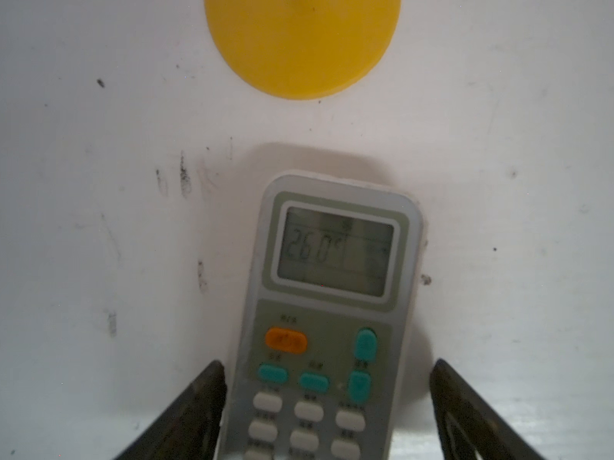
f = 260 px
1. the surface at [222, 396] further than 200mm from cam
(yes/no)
No.
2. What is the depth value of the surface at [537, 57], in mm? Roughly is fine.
86mm.
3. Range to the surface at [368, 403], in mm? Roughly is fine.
80mm.
